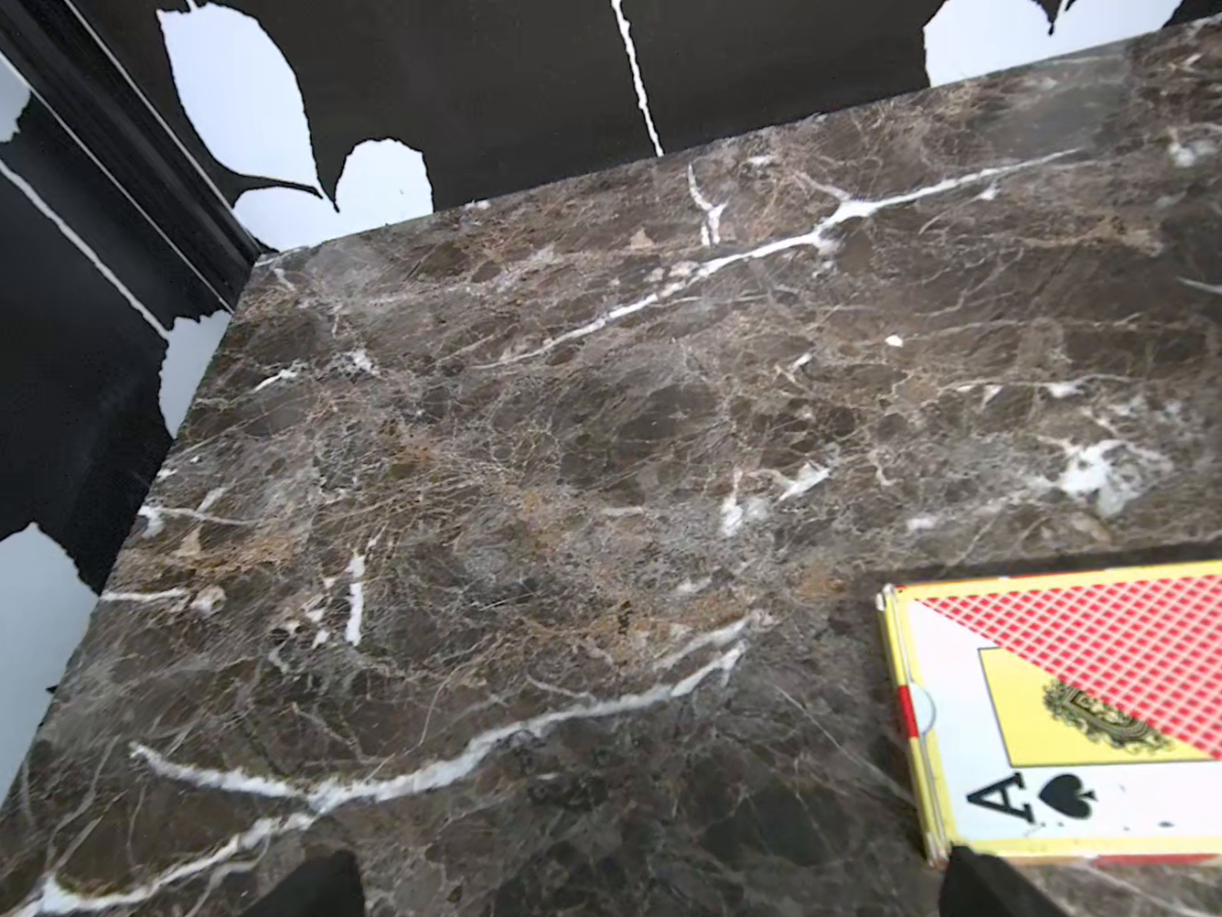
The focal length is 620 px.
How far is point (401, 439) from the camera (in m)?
0.278
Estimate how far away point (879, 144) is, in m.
0.313
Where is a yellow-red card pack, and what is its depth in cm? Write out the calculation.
Position in the image: (1164, 711)
Edge pixels: (1178, 565), (1202, 863)
Apparent size = √((1202 − 1178)² + (863 − 565)²) = 299 px
Real size ≈ 6.7 cm
Distance from the camera = focal length × real size ÷ apparent size = 620 × 6.7 ÷ 299 = 13.9 cm
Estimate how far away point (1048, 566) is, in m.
0.186
